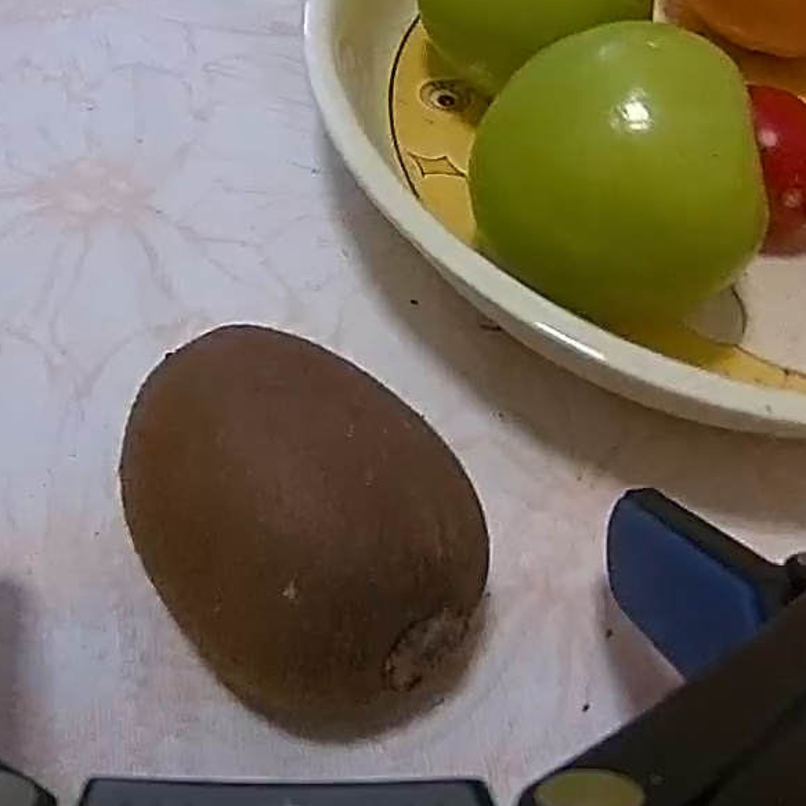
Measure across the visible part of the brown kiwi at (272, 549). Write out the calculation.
Physical size ≈ 4.8 cm
Endpoints: (176, 620), (434, 431)
Size in pixels = √((434 - 176)² + (620 - 431)²) = 320 px
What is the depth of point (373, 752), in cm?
14.9
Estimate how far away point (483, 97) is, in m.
0.239
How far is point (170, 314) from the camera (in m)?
0.206
